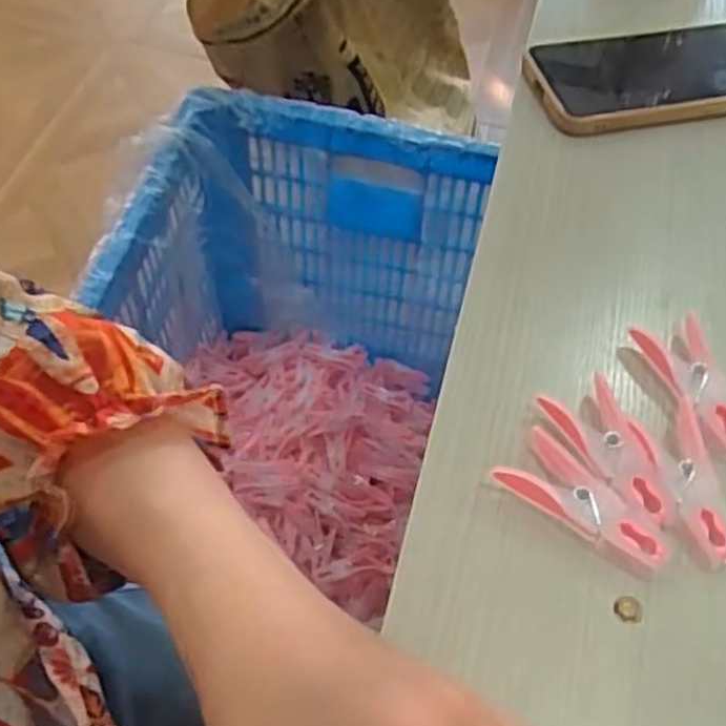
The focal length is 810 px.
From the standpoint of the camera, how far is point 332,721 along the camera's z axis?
210 mm

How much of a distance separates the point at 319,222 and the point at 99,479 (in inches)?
35.99

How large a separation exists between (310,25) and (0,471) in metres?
1.077

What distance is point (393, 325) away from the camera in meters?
1.277

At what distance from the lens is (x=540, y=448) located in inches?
13.84

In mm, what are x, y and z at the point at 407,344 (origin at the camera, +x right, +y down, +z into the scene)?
(75, -15, 1291)

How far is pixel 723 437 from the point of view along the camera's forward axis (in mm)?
355

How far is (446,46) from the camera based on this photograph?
151.6 cm

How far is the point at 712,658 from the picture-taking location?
29.5cm

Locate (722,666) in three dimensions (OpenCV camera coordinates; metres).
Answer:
(0.142, 0.121, 0.293)

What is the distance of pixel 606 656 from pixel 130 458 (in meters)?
0.195

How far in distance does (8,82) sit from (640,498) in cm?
178.0

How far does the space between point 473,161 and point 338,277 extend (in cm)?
29.7

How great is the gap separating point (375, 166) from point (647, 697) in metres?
0.877

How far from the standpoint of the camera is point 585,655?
295 millimetres

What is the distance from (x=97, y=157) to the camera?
1.619m

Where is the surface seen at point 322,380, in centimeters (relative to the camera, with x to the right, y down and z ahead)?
(-5.2, 3.8, 115.4)

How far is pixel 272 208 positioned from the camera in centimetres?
117.6
